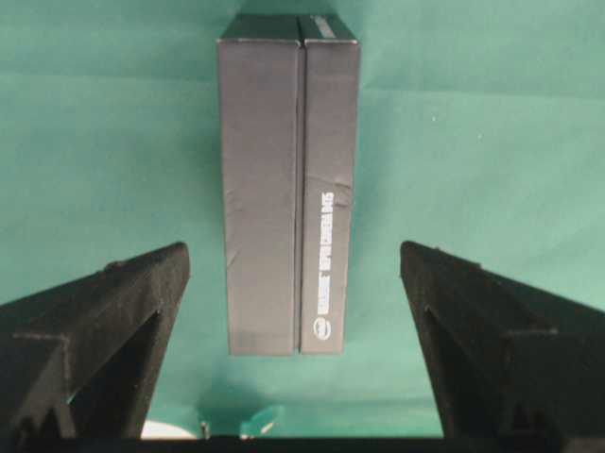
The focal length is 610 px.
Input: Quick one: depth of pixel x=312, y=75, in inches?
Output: 9.1in
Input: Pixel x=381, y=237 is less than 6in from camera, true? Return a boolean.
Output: false
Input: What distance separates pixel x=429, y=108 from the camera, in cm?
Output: 32.2cm
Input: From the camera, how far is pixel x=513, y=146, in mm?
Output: 333mm
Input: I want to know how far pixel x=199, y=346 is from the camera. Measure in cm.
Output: 38.1cm
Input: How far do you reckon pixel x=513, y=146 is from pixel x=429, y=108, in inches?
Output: 2.1in
